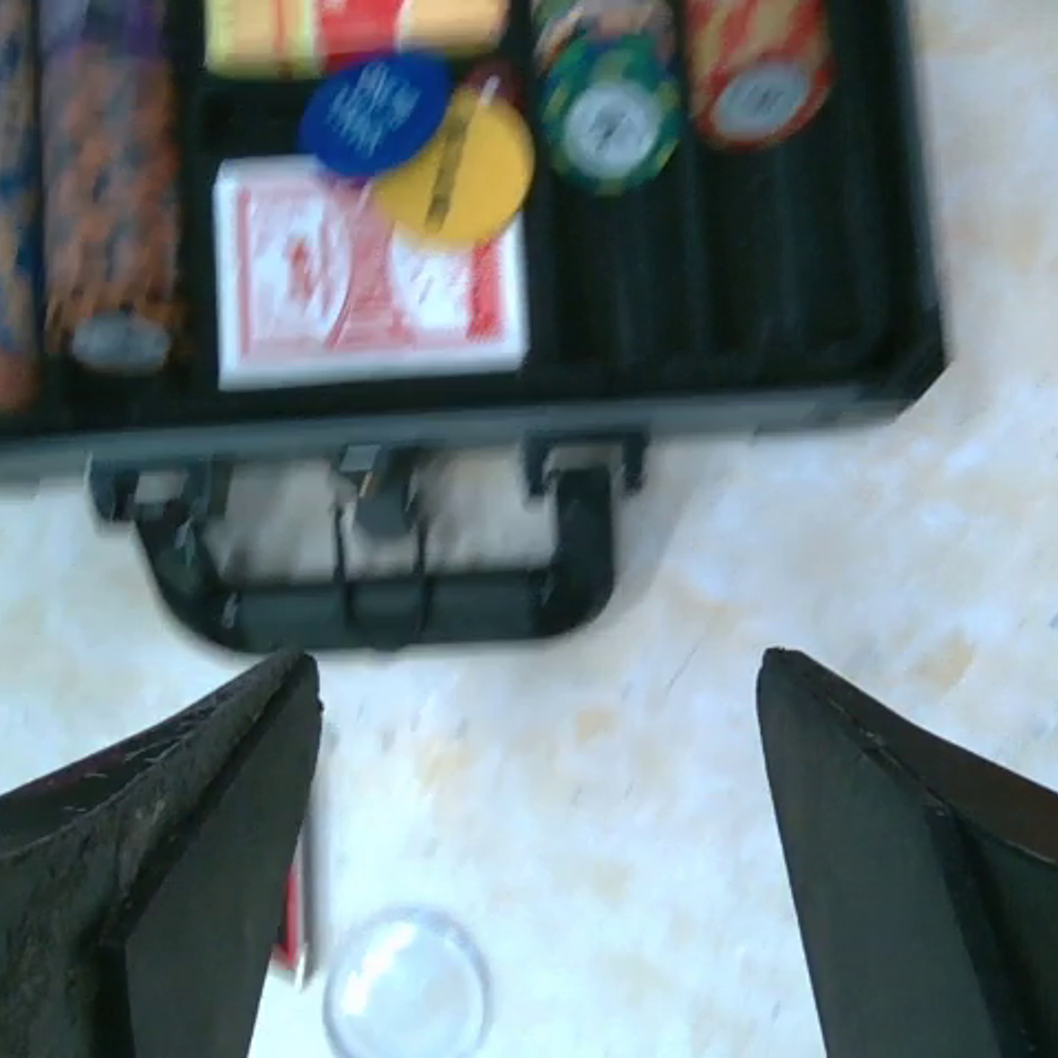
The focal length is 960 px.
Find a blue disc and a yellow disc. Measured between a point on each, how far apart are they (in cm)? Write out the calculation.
Blue disc: pixel (378, 104), depth ~ 28.1 cm
Yellow disc: pixel (448, 197), depth ~ 28.0 cm
Gap in the image plane ~ 3.5 cm
Depth gap = 28.1 - 28.0 = 0.1 cm
Total distance = sqrt(gap in the image plane**2 + depth gap**2) = sqrt(3.5**2 + 0.1**2) = 3.5 cm
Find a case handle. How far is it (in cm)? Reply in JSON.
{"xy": [415, 607], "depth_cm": 28.2}
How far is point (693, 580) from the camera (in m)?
0.302
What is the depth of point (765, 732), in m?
0.146
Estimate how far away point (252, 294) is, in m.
0.284
